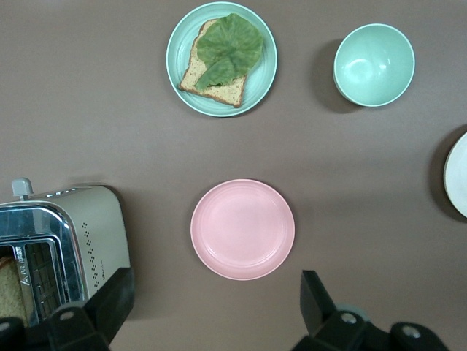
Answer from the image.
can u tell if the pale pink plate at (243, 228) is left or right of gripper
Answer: right
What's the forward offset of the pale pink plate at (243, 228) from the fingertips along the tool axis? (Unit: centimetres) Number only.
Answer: 39.1
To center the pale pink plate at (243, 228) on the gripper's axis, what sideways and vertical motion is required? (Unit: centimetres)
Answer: right: 2.5, down: 7.1
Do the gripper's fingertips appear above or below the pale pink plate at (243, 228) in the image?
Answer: below
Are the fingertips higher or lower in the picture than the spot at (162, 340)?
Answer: higher
